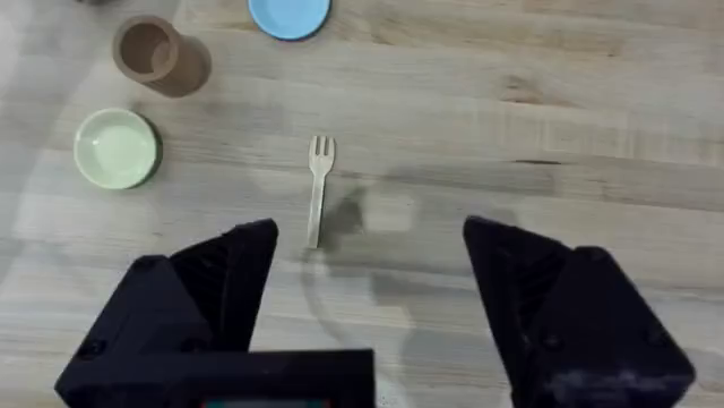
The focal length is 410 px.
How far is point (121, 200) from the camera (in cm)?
41.3
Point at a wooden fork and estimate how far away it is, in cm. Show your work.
Pixel: (319, 194)
Endpoints: (319, 239), (322, 135)
Size in pixels = sqrt((322 - 319)^2 + (239 - 135)^2) = 104 px
True size ≈ 10.4 cm
Distance from the camera = focal length * true size / size in pixels = 410 * 10.4 / 104 = 41.0 cm
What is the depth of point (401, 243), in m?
0.414
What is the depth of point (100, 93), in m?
0.413
